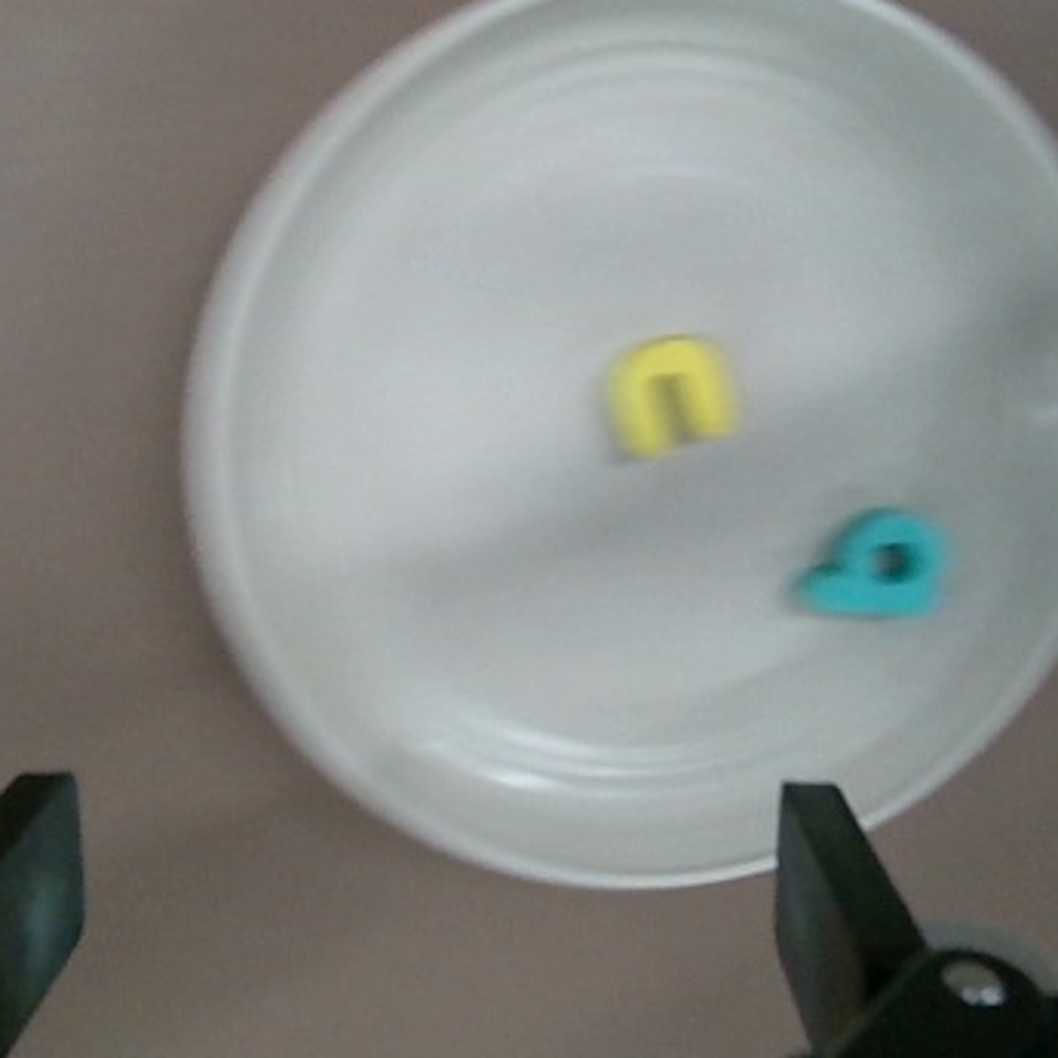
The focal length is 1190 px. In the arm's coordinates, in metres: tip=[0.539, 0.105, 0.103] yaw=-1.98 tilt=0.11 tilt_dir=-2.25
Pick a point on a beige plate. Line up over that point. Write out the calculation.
Beige plate: pixel (418, 648)
Spot straight below the gripper: (415, 578)
Error right in the picture ~ 0.000 m
Error up in the picture ~ -0.016 m
Picture right, in the arm's axes = (cos(yaw), sin(yaw)) = (cos(-1.98), sin(-1.98)) = (-0.398, -0.917)
Picture up, in the arm's axes = (-sin(yaw), cos(yaw)) = (0.917, -0.398)
Move = error right * picture right + error up * picture up = 0.000 * (-0.398, -0.917) + (-0.016) * (0.917, -0.398) = (-0.015, 0.006) m
New position = tip + move = (0.539, 0.105) + (-0.015, 0.006) = (0.524, 0.111) m
Distance to move = sqrt((-0.015)**2 + 0.006**2) = 0.016 m
Lined up to begin with (within 0.02 m)? 0.016 < 0.02, so yes
